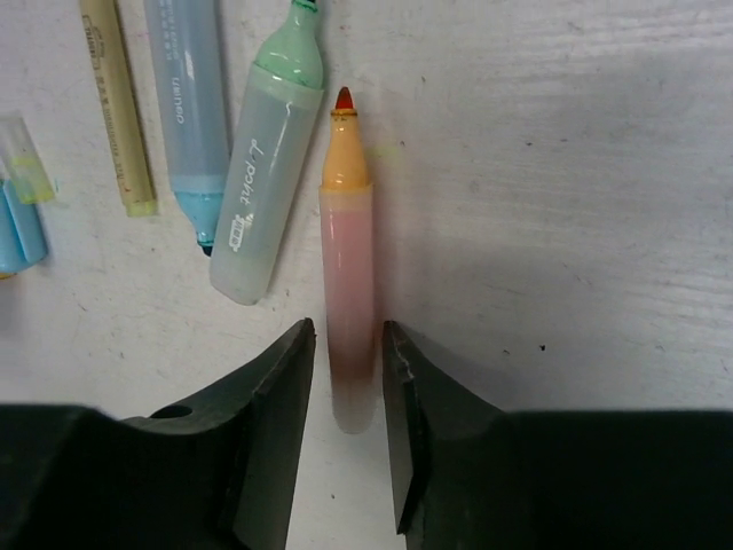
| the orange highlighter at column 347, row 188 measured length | 0.11 meters |
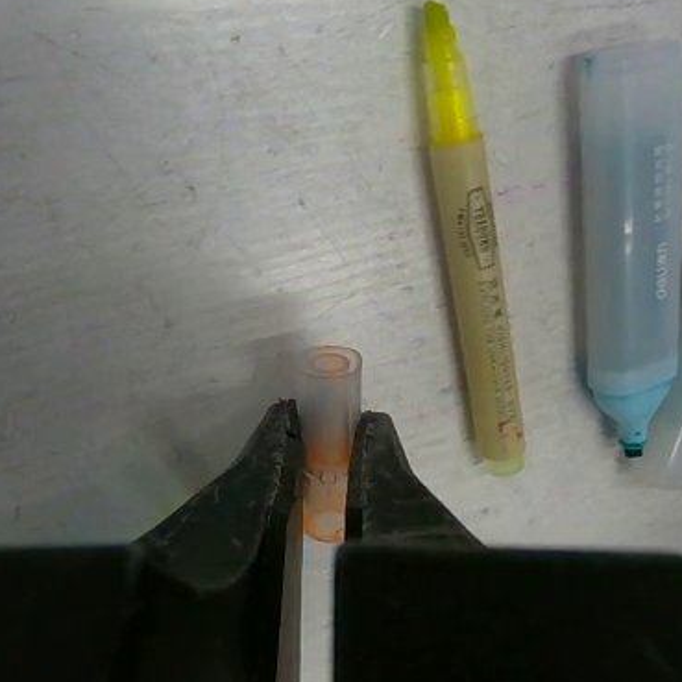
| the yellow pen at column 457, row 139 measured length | 0.10 meters |
